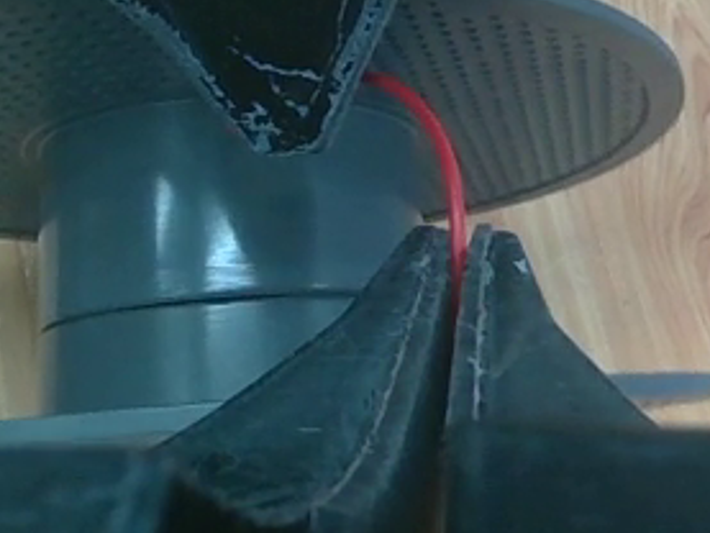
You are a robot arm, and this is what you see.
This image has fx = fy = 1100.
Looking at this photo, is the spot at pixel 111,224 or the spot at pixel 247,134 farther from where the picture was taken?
spot at pixel 111,224

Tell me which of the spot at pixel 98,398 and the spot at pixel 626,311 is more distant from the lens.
spot at pixel 626,311

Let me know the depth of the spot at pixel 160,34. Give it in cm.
14.9

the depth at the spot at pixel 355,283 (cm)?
19.7

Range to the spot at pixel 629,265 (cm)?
39.2

